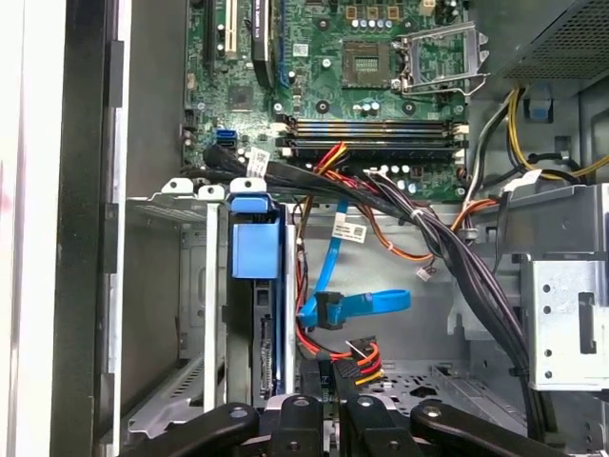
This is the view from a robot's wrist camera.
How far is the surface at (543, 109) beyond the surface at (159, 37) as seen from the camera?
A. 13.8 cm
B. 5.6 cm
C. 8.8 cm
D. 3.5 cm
C.
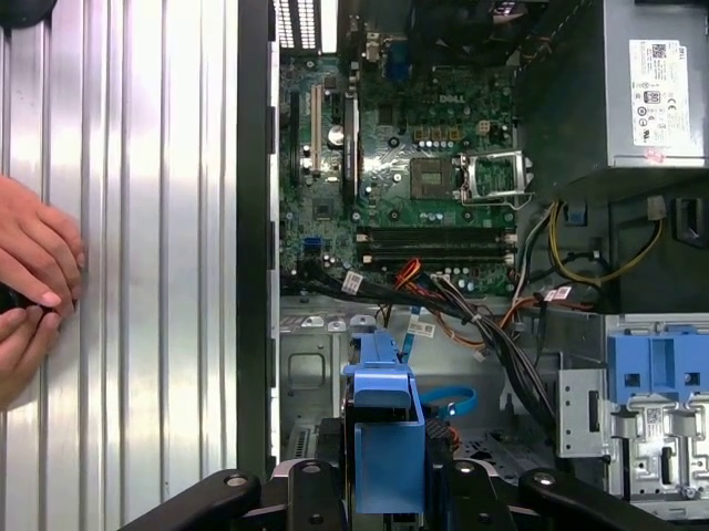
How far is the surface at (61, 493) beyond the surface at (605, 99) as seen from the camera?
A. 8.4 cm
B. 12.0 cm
B.
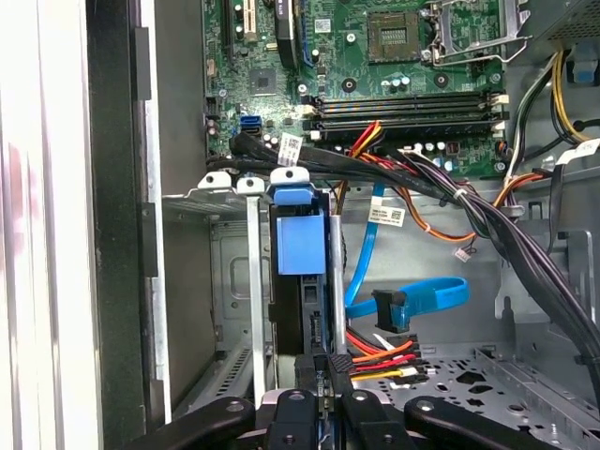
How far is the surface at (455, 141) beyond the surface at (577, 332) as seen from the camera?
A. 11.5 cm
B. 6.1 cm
A.
